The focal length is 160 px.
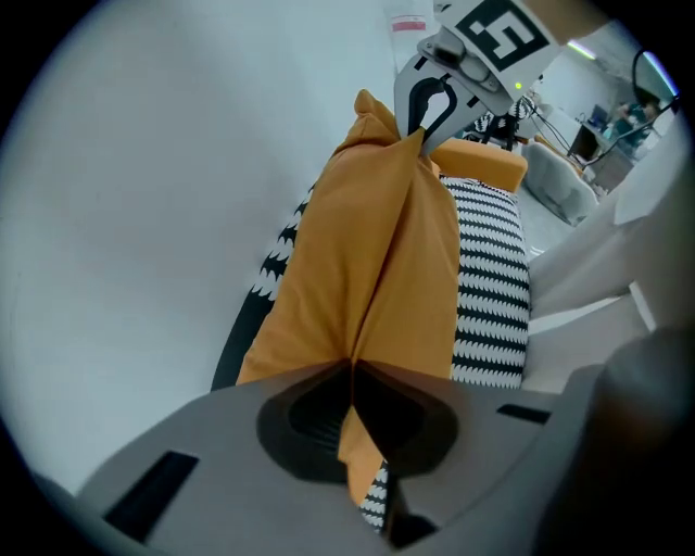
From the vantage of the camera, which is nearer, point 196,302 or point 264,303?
point 196,302

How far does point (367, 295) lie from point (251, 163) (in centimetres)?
26.7

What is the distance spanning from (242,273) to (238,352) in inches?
5.24

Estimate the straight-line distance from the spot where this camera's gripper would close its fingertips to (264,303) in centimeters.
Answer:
20.6

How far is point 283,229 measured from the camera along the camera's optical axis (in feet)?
0.984

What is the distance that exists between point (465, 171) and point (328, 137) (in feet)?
2.027

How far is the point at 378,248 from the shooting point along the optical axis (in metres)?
0.131

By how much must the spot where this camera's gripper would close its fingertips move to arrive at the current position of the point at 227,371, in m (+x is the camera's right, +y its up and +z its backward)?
(-0.212, -0.104, -0.108)

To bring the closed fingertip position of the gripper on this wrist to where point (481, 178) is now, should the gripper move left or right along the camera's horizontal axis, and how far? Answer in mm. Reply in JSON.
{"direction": "right", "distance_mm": 585}

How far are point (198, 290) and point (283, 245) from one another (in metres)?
0.158

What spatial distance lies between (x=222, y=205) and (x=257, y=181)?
74mm

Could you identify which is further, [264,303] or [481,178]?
[481,178]

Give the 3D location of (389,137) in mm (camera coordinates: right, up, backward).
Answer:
(51, 178, -164)

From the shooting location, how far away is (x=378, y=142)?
0.550 feet

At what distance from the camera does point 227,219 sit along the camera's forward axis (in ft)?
0.656

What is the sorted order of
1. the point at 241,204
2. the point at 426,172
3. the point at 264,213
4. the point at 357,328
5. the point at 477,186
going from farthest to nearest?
1. the point at 477,186
2. the point at 264,213
3. the point at 241,204
4. the point at 426,172
5. the point at 357,328

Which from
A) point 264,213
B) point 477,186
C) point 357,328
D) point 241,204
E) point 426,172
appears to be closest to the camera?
point 357,328

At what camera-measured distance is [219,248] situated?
201 mm

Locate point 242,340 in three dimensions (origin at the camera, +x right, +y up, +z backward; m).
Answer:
(-0.175, -0.102, -0.235)

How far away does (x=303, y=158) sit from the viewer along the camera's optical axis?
0.964 feet

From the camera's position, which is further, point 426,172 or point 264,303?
point 264,303

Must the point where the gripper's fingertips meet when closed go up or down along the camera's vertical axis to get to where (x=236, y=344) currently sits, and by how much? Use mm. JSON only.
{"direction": "down", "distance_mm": 57}

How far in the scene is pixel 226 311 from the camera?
23.0 cm

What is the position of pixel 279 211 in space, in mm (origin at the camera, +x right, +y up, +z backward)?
(-131, 130, -286)

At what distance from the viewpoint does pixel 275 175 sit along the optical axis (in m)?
0.251

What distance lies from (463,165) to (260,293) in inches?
34.52

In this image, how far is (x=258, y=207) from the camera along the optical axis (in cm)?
24.3
